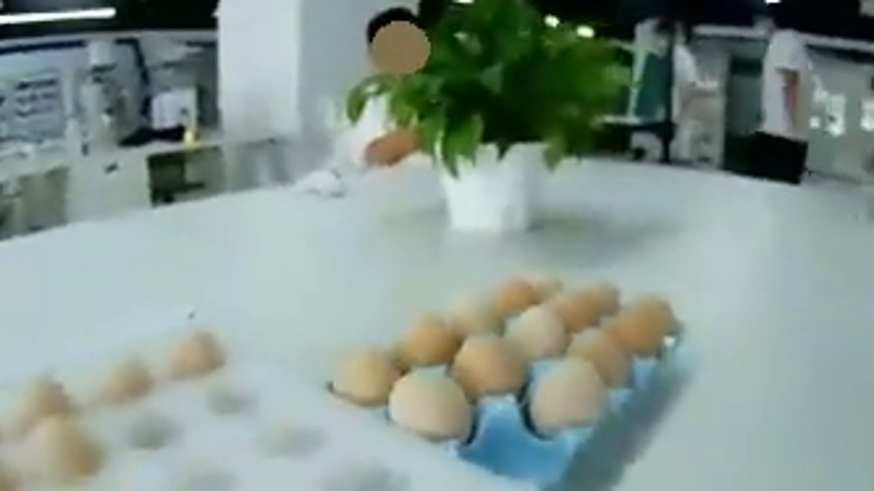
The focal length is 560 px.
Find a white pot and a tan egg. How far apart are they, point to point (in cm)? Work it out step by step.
White pot: pixel (492, 195), depth ≈ 80.4 cm
Tan egg: pixel (492, 366), depth ≈ 30.3 cm
Offset across the image ≈ 16.3 cm
Depth offset = 80.4 − 30.3 = 50.1 cm
Straight-line distance = √(offset across the image² + depth offset²) = √(16.3² + 50.1²) = 52.7 cm
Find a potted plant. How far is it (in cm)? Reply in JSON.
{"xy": [515, 90], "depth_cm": 69.8}
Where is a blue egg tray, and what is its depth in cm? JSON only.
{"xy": [502, 445], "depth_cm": 26.2}
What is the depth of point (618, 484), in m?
0.271
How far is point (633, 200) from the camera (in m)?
1.069
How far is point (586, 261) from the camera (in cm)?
66.8
